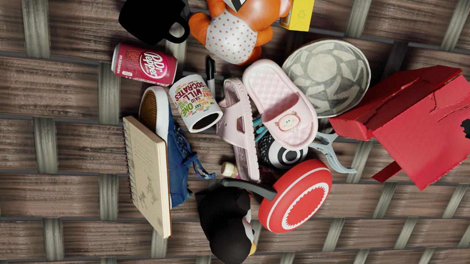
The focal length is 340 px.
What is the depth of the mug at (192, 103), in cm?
68.4
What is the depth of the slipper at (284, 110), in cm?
68.6
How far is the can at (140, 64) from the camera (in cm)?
64.3
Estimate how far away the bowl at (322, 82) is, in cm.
70.5
